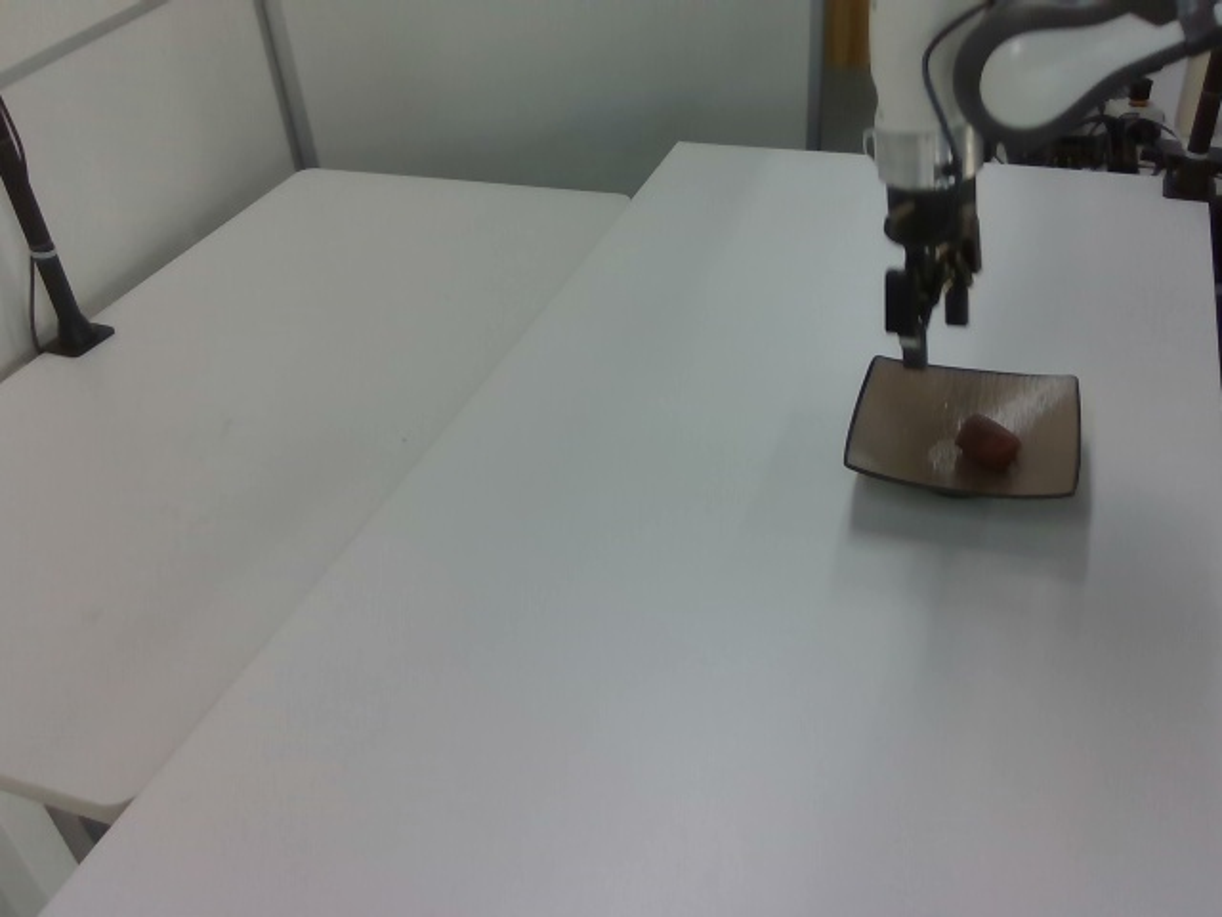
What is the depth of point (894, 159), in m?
0.98
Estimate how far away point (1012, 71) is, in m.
0.82
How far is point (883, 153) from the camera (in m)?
0.99
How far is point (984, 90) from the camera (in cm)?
84.0
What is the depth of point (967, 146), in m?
0.96
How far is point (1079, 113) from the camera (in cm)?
83.8
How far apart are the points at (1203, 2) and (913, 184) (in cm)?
25.6
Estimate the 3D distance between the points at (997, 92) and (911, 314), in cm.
22.4
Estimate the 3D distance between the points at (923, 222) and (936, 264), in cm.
4.9
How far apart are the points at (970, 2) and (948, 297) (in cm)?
29.0
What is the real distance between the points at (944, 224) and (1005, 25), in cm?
20.2
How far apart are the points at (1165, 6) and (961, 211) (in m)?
0.24
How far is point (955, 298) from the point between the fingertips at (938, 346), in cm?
5.2
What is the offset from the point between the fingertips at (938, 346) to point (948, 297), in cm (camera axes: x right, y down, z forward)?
1.4, -4.9, 1.7
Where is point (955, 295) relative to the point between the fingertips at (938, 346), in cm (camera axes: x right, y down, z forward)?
1.9, -5.0, 1.1
